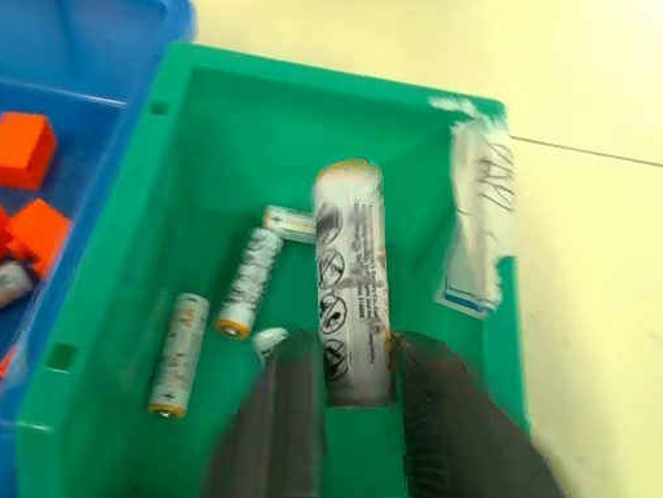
> Grasp planning: width of the battery at pixel column 350, row 291? A rough figure will do. Say it as you would aloud.
fifteen millimetres
> Distance of the battery at pixel column 350, row 291 from the lens? A rough figure will do. Say it as you would aloud.
one hundred five millimetres
